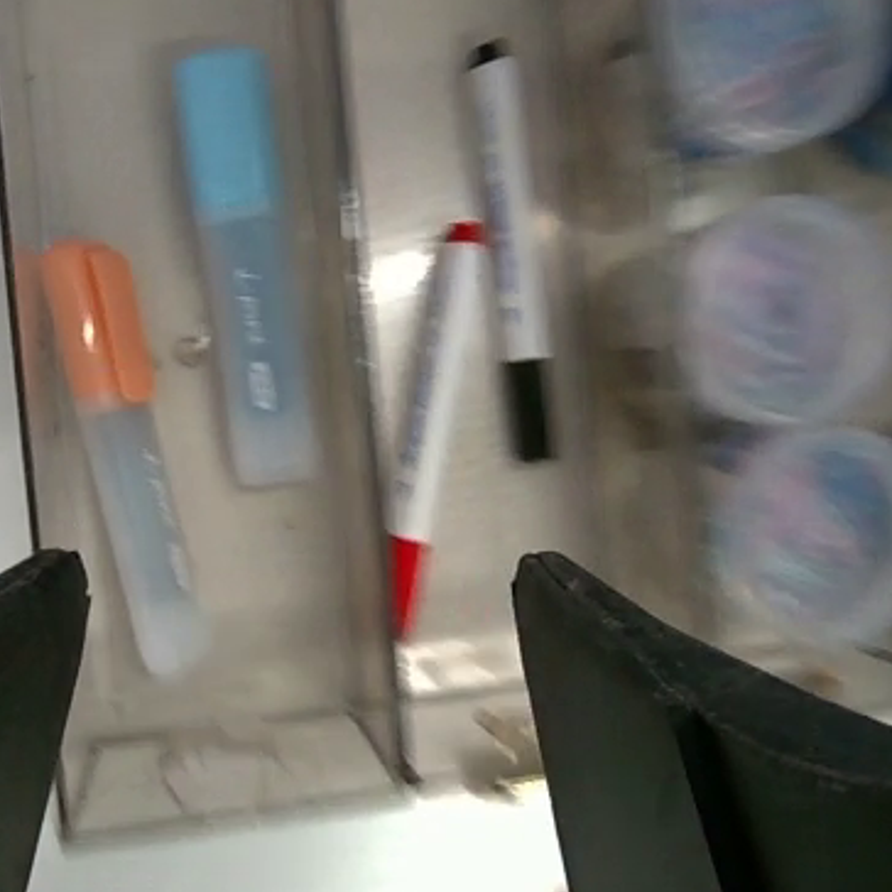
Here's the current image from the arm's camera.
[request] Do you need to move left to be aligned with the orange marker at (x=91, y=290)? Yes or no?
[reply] yes
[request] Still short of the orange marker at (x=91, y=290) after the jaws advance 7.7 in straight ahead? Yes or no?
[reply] no
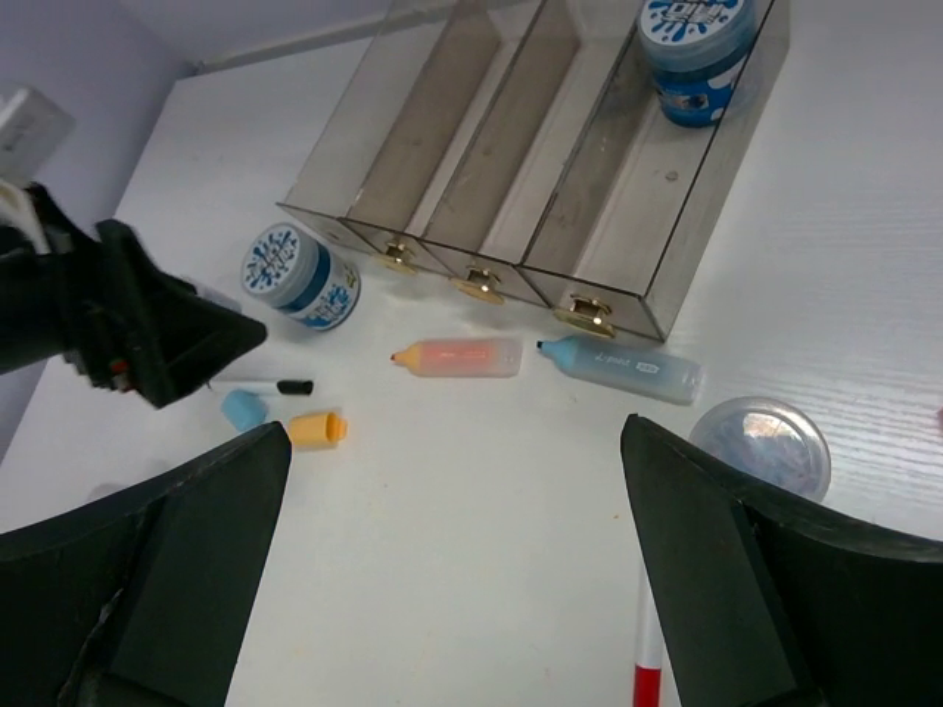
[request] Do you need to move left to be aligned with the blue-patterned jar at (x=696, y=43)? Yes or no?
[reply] no
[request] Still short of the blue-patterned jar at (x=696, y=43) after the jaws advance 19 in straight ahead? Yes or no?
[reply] no
